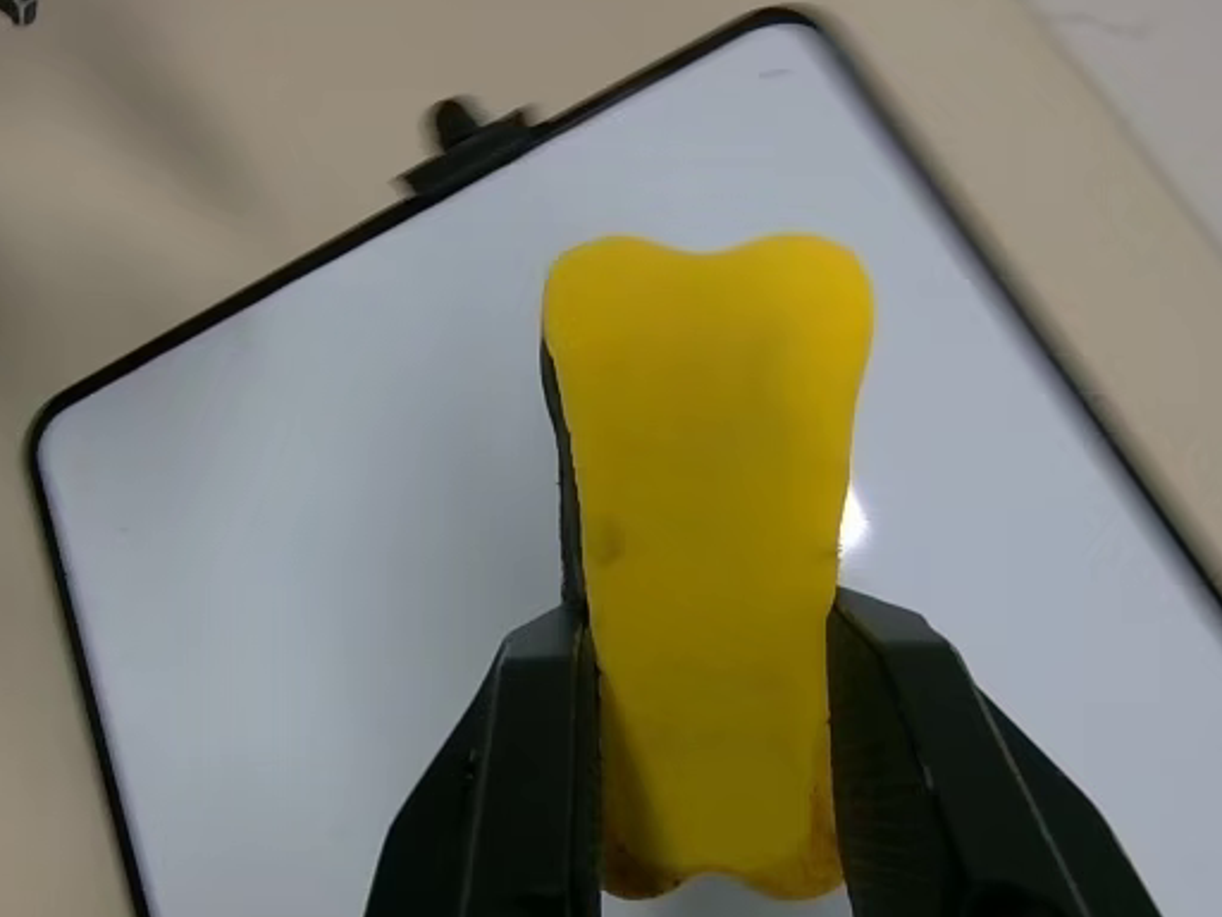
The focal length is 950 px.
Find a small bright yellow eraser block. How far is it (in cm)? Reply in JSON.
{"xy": [707, 366], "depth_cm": 9.2}
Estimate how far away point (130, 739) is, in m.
0.172
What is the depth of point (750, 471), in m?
0.092
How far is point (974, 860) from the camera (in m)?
0.063
